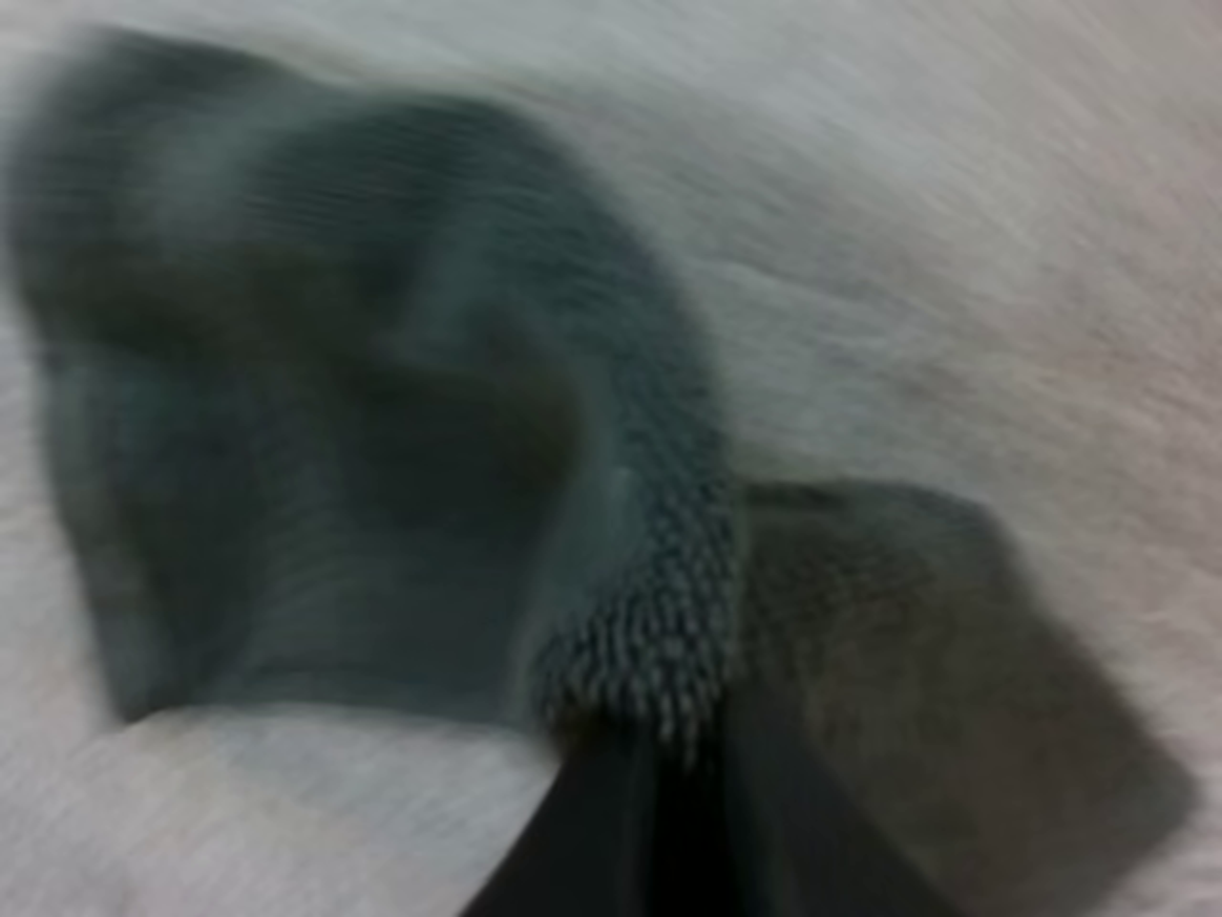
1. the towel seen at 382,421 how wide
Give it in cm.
16.3 cm.
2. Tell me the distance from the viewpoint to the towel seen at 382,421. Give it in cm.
26.2 cm.
